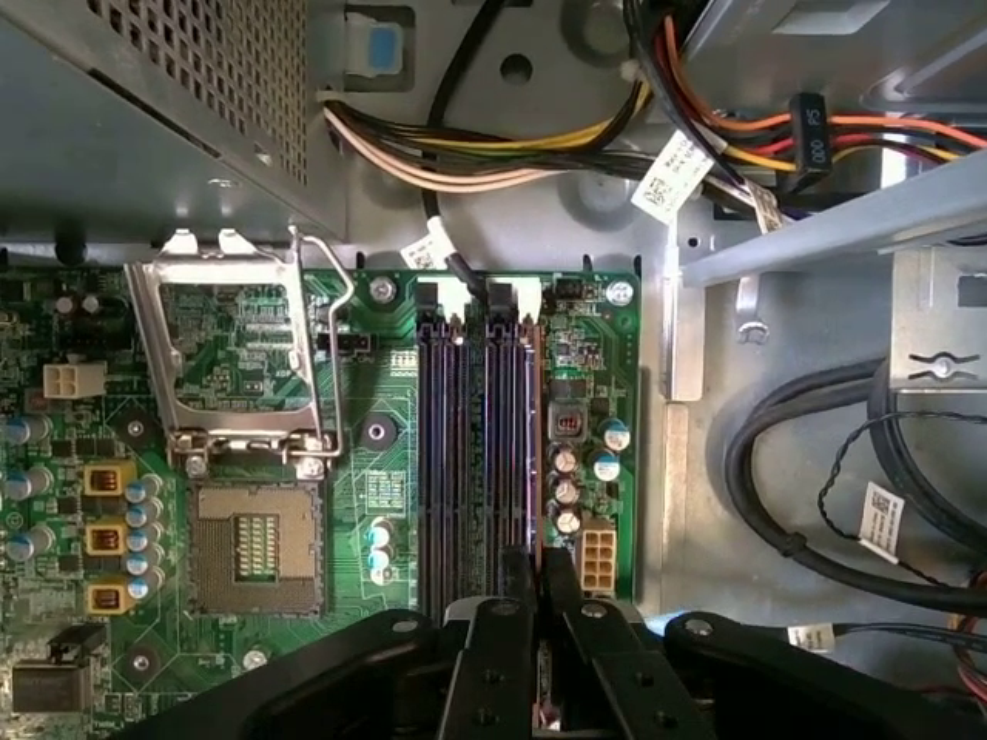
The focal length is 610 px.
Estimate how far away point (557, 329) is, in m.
0.185
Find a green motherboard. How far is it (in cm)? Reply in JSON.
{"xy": [233, 464], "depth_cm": 18.7}
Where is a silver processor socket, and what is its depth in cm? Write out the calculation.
Location: (255, 540)
Opposite edges: (192, 549), (320, 549)
Span in pixels = 320 - 192 = 128 px
Actual span ≈ 4.0 cm
Distance from the camera = focal length * actual span / span in pixels = 610 * 4.0 / 128 = 19.1 cm
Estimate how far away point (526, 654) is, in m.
0.097
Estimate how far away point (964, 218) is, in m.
0.079
